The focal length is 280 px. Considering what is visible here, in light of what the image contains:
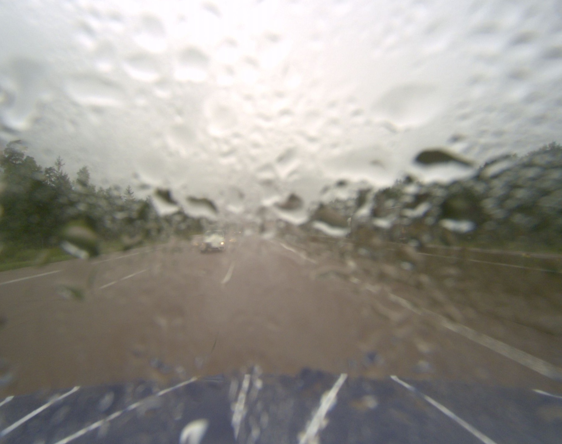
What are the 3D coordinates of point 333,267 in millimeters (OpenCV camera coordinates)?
(1951, 1838, 11602)

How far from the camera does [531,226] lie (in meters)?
49.0

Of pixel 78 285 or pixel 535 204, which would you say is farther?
pixel 535 204

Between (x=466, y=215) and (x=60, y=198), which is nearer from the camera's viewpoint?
(x=60, y=198)

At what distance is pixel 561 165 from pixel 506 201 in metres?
9.03

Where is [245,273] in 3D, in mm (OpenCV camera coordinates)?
(-1411, 1919, 10410)

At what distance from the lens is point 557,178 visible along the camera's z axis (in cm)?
5284

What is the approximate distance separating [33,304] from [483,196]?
71176mm

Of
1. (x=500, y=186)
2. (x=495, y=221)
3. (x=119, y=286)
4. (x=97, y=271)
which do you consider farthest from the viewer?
(x=495, y=221)

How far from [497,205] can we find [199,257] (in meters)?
58.7

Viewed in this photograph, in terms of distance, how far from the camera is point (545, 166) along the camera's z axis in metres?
49.9

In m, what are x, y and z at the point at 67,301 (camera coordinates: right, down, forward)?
(-5.34, 1.98, 6.37)

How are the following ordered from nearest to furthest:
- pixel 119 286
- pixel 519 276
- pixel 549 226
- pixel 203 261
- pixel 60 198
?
1. pixel 519 276
2. pixel 119 286
3. pixel 203 261
4. pixel 60 198
5. pixel 549 226

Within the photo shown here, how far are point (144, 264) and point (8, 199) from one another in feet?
90.7

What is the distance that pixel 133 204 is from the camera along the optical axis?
197ft

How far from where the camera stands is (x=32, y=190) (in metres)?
34.3

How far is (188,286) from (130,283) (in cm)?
230

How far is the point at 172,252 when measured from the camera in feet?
69.2

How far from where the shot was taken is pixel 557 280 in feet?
21.5

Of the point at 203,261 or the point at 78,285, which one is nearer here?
the point at 78,285

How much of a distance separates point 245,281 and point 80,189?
151ft

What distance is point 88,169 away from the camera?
43.9m

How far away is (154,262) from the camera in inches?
555
